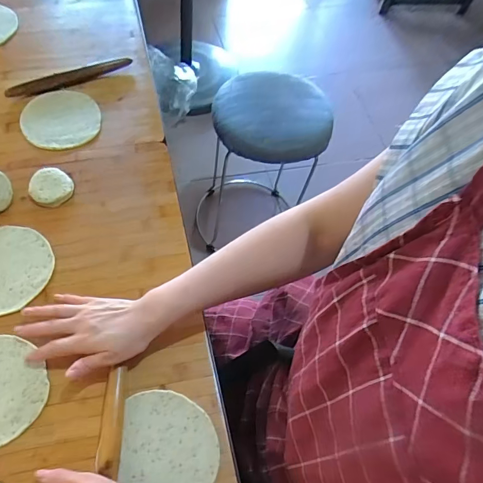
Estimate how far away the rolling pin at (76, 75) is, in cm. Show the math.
Edge pixels: (4, 94), (132, 62)
True span ≈ 23.3 cm
Span in the image = √((132 - 4)² + (94 - 62)²) = 132 px
Focal length ≈ 380 px
Depth = focal length · true span / span in the image = 380 · 23.3 / 132 = 67.1 cm
